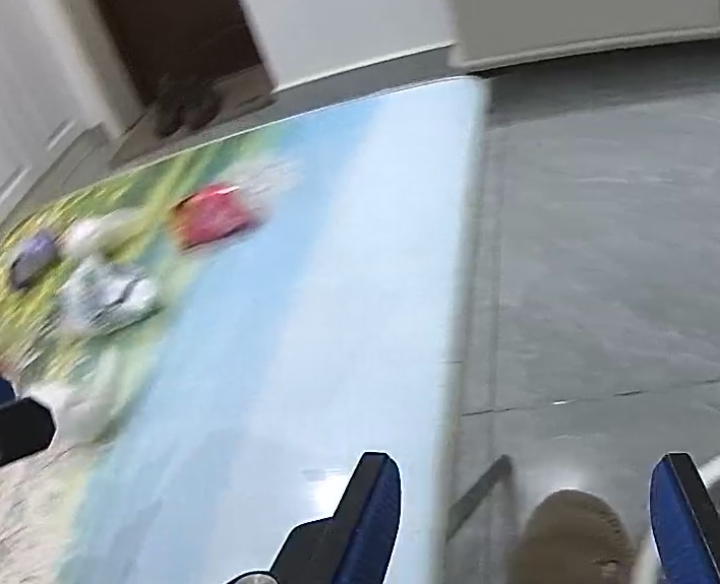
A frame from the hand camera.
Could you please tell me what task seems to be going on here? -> Possibly picking up scattered items
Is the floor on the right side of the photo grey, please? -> Yes, it is grey
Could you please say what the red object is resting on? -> The red object is on the colourful mat.
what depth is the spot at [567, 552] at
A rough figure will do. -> 56cm
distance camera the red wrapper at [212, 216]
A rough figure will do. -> 42cm
